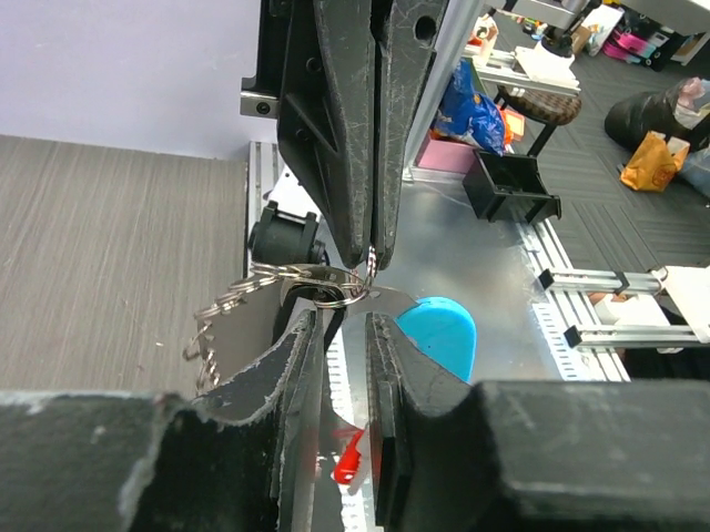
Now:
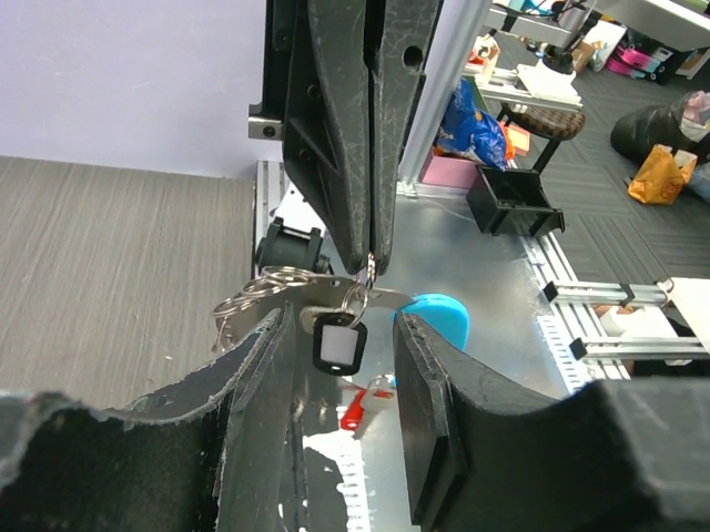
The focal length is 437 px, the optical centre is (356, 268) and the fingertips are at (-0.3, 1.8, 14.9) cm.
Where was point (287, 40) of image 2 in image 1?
[286, 5]
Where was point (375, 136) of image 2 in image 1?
[381, 116]
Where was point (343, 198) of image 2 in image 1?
[343, 184]
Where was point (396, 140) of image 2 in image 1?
[404, 120]
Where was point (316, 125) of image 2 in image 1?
[315, 103]
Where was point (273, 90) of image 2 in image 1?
[269, 62]
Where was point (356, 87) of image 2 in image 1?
[361, 59]
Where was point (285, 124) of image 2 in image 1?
[281, 101]
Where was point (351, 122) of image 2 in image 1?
[354, 99]
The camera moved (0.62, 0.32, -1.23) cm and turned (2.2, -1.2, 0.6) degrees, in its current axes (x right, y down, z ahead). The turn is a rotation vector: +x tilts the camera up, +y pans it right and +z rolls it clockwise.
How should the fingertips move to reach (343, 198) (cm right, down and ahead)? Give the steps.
Same point in image 1: (343, 184)
Lens distortion: small
Corrected for the turn = (343, 184) rotated by (-2.2, 1.2, -0.6) degrees = (351, 201)
Parallax in x = 351 − 343 = 8 px, too small to triangulate
Estimated depth ≈ 16.0 cm
Right of the camera = (x − centre x) × depth / focal length = (343 − 356) × 16.0 / 437 = -0.5 cm
Down from the camera = (y − centre y) × depth / focal length = (198 − 268) × 16.0 / 437 = -2.6 cm
From the fingertips = (right, down, depth) − fingertips = (-0.5, -2.6, 16.0) − (-0.3, 1.8, 14.9) = (-0.2, -4.4, 1.1) cm
If I closed now, would that point be between the fingertips? no
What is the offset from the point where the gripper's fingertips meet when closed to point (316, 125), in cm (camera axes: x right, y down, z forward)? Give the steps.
Same point in image 1: (315, 103)
Lens distortion: small
Corrected for the turn = (315, 103) rotated by (-2.2, 1.2, -0.6) degrees = (323, 123)
Parallax in x = 323 − 316 = 7 px, too small to triangulate
Estimated depth ≈ 18.5 cm
Right of the camera = (x − centre x) × depth / focal length = (316 − 356) × 18.5 / 437 = -1.7 cm
Down from the camera = (y − centre y) × depth / focal length = (125 − 268) × 18.5 / 437 = -6.1 cm
From the fingertips = (right, down, depth) − fingertips = (-1.7, -6.1, 18.5) − (-0.3, 1.8, 14.9) = (-1.4, -7.9, 3.6) cm
If I closed now, would that point be between the fingertips? no
